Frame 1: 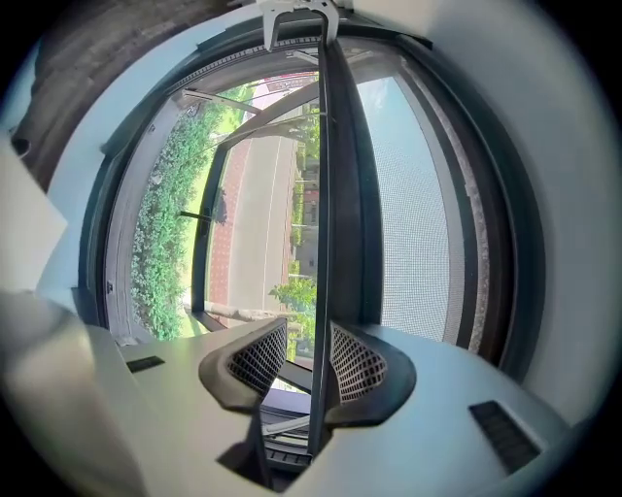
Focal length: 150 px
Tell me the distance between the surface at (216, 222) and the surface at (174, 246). 370.8 cm
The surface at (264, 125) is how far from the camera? 42.9 cm
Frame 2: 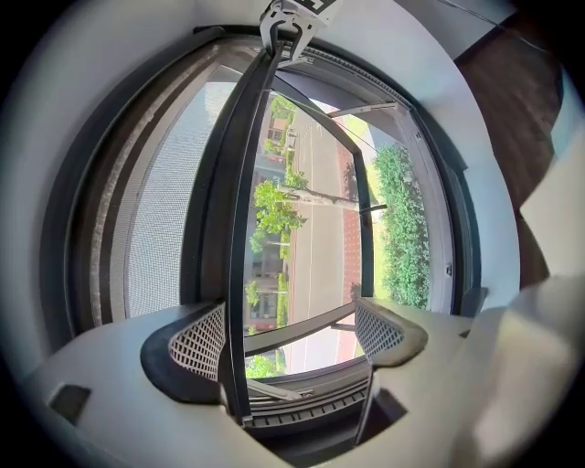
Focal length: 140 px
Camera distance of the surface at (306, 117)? 46.6 cm
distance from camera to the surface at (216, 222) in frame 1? 51.4 cm
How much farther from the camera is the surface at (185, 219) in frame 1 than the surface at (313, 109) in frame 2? 258.2 cm
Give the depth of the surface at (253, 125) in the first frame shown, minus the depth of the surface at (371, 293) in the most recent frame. -8.7 cm
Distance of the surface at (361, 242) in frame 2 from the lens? 58.0 cm
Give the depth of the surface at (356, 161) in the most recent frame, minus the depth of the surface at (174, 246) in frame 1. -214.1 cm
